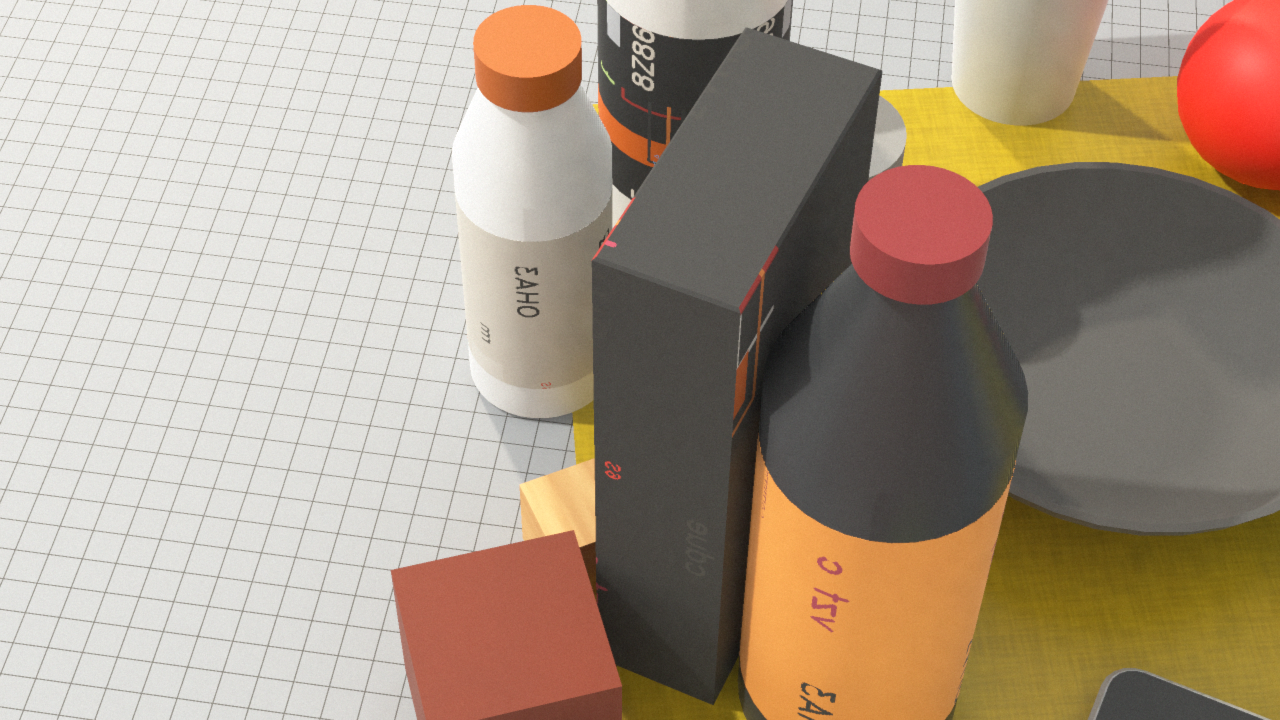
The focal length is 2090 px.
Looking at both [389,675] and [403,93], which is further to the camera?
[403,93]

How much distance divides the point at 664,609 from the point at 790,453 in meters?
0.101

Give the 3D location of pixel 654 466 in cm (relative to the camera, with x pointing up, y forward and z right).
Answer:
(-2.7, 52.8, 0.4)

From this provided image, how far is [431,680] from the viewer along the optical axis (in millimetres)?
548

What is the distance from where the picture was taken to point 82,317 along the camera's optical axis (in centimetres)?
69.8

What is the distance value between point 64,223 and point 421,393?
0.489 feet

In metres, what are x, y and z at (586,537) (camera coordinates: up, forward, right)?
(-0.052, 0.607, -0.016)

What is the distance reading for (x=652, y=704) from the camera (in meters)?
0.604

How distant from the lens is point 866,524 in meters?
0.492

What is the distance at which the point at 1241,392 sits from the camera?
673 millimetres

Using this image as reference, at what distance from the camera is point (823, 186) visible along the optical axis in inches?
19.85

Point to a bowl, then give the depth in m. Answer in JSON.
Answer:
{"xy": [1139, 345], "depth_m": 0.687}

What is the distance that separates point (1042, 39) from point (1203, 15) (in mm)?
112

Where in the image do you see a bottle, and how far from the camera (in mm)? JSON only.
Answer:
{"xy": [882, 468], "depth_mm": 479}

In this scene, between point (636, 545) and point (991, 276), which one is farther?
point (991, 276)

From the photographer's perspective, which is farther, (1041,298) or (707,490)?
(1041,298)

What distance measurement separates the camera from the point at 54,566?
63.4 centimetres

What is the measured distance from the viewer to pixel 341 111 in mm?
762

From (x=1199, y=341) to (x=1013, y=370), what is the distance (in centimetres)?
21.9
